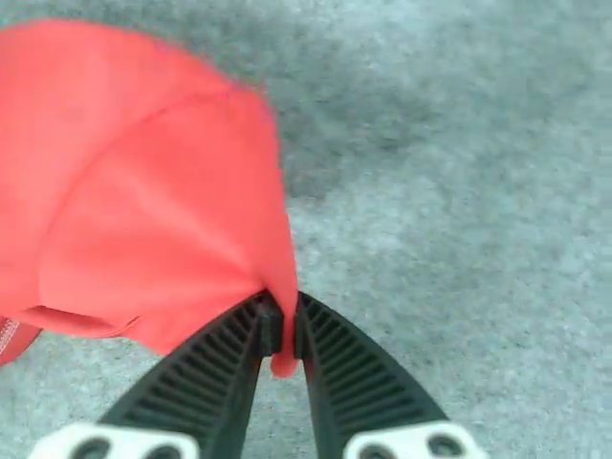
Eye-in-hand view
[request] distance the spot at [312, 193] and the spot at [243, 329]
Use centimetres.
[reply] 13.5 centimetres
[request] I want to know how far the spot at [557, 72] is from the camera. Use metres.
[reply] 0.229 metres
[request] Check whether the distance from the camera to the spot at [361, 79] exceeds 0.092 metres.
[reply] Yes
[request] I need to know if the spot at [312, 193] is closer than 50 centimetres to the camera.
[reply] Yes
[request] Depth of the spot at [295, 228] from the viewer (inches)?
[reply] 9.6 inches
